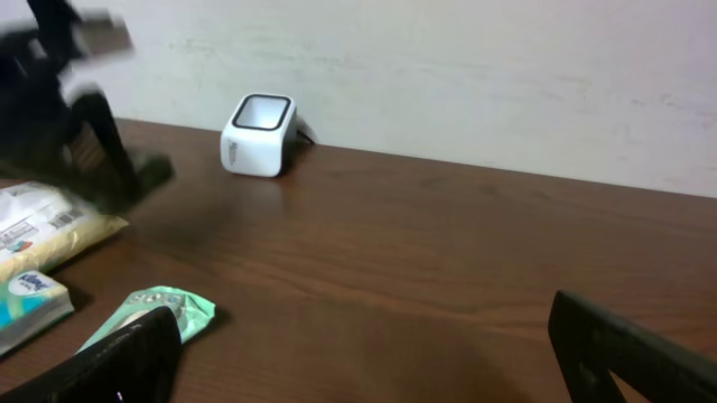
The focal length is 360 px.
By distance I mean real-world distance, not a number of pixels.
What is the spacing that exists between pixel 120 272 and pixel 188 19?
428 millimetres

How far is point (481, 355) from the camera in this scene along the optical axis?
0.934 ft

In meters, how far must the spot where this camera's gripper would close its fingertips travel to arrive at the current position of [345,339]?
0.21

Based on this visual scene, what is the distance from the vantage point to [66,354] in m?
0.26

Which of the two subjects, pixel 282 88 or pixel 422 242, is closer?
pixel 422 242

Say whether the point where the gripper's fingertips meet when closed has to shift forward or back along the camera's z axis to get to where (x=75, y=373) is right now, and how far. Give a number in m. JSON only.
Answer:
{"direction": "back", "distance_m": 0.033}

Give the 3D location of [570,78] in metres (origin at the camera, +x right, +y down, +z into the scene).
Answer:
(0.302, -0.170, 0.504)

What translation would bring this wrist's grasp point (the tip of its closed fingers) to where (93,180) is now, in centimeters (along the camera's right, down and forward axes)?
(-17.7, -4.8, 14.9)

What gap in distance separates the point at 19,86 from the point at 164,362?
0.22 meters

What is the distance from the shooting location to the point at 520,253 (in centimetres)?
40.0

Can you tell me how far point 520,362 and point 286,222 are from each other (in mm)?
273

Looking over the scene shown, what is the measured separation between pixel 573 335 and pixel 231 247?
13.76 inches

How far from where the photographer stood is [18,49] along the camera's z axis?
0.725 ft

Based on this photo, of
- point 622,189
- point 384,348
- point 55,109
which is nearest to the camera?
point 55,109

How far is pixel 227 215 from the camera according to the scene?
0.43 metres

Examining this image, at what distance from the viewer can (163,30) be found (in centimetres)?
59.0

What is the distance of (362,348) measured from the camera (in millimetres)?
285

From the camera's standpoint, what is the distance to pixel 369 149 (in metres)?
0.62

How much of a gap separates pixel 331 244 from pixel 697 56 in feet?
1.72

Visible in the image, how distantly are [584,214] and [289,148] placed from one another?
1.372 feet

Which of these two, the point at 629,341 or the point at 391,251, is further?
the point at 391,251

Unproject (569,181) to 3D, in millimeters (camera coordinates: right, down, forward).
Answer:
(335, -28, 563)

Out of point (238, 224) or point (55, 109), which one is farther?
point (238, 224)

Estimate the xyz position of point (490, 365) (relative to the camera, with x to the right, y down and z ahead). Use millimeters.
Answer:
(104, 127, 277)

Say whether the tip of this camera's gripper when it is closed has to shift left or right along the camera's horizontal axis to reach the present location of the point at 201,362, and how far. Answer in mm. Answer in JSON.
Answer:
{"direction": "left", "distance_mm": 113}

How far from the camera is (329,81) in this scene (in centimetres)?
57.5

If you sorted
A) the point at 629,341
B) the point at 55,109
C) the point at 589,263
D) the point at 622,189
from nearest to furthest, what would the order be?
1. the point at 629,341
2. the point at 55,109
3. the point at 589,263
4. the point at 622,189
